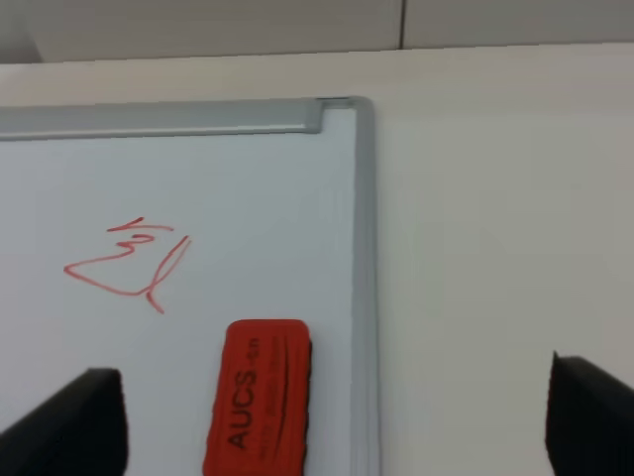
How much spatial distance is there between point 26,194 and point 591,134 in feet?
1.661

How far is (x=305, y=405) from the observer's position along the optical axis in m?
0.374

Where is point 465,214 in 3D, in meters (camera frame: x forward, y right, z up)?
(0.493, 0.119, 0.021)

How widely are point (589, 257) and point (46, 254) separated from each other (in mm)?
426

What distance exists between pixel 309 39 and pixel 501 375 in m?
0.421

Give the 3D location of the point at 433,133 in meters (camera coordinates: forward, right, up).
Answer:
(0.563, 0.106, 0.099)

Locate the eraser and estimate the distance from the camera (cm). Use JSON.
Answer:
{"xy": [259, 398], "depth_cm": 37.5}

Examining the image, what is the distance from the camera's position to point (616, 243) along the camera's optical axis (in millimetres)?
461

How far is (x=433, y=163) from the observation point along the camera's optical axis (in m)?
0.536

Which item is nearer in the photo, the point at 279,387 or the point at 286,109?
the point at 279,387

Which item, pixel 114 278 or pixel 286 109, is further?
pixel 286 109

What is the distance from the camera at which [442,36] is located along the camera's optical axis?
2.125 feet

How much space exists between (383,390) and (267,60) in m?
0.408

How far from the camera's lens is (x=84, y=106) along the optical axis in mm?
614

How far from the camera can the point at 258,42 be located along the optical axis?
66.2 cm

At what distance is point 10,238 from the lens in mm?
509

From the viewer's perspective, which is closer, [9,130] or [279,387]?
[279,387]

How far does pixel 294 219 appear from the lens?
50.0 centimetres
